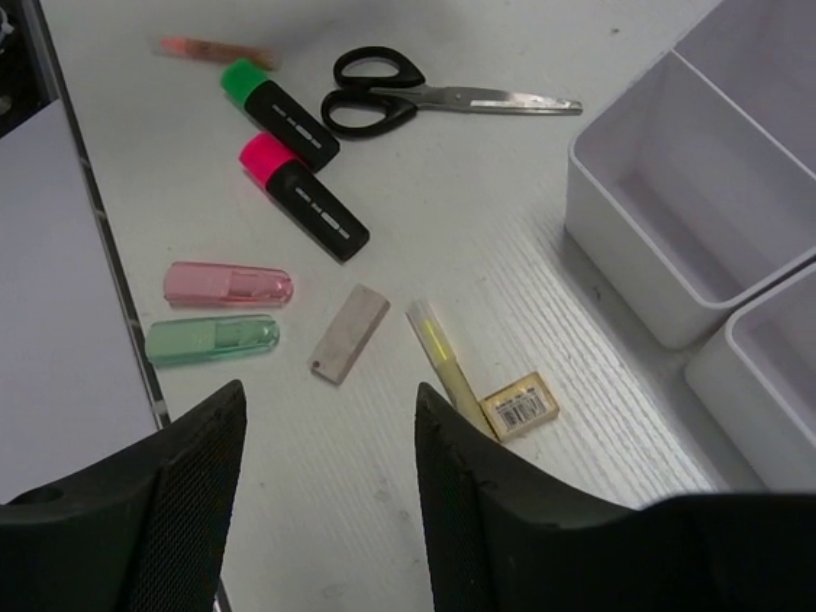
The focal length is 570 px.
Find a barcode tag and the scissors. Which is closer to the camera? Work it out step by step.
Barcode tag: at (523, 405), depth ≈ 27.3 cm
Scissors: at (399, 93), depth ≈ 35.5 cm
Depths: 27.3 < 35.5
Answer: barcode tag
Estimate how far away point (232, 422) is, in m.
0.13
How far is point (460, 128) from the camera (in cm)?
34.1
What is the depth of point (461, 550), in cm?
8.4
